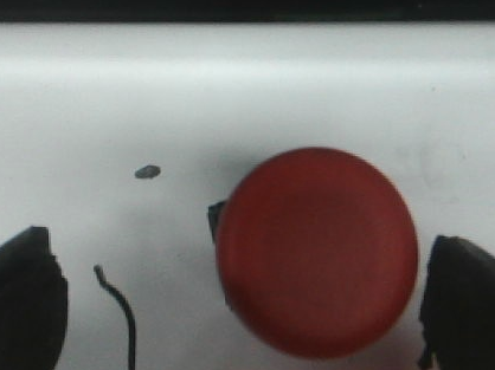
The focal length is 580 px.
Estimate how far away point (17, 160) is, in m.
0.182
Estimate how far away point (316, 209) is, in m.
0.113
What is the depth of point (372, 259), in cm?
11.1
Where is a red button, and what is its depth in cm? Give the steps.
Pixel: (317, 239)
Endpoints: (244, 179), (390, 325)
Size in pixels = √((390 - 244)² + (325 - 179)²) = 206 px
Real size ≈ 4.0 cm
Depth = focal length · real size / size in pixels = 580 · 4.0 / 206 = 11.3 cm
